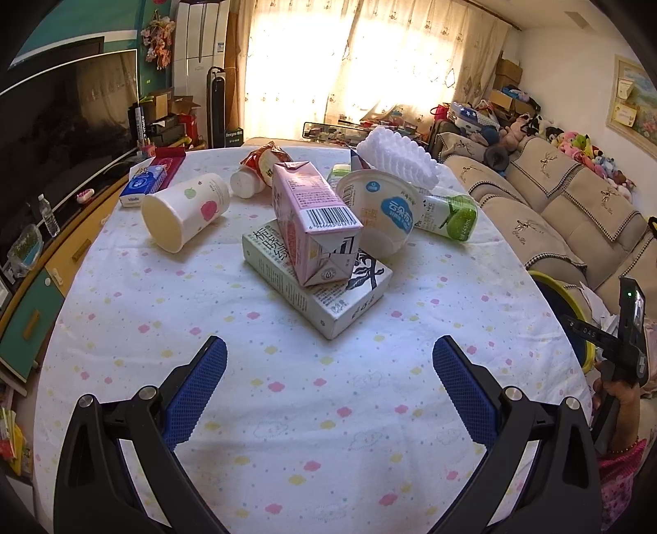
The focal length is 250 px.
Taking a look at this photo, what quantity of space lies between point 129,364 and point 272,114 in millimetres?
2871

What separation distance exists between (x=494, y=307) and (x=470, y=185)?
5.102ft

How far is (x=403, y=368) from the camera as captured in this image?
175 mm

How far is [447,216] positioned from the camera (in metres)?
0.279

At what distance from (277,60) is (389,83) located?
1.206m

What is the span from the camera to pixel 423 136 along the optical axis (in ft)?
7.619

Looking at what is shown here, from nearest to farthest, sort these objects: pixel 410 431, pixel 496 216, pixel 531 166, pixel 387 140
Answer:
pixel 410 431 < pixel 387 140 < pixel 496 216 < pixel 531 166

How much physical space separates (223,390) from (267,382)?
0.102 feet

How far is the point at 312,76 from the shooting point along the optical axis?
6.822ft

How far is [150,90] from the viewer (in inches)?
55.61

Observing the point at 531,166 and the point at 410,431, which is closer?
the point at 410,431

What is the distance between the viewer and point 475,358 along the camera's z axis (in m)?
0.185

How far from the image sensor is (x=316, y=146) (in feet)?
7.042

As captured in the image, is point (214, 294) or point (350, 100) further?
point (350, 100)

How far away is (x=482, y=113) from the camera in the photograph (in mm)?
1902

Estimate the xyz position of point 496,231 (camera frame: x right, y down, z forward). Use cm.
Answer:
(28.2, -6.5, 34.5)

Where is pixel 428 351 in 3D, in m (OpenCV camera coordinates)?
(0.084, 0.066, 0.188)
